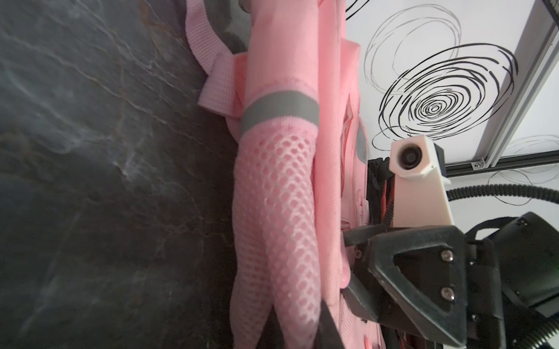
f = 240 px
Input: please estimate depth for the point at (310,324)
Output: 2.8 inches.
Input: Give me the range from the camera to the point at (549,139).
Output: 25.1 inches.
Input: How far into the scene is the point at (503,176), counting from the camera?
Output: 28.5 inches.
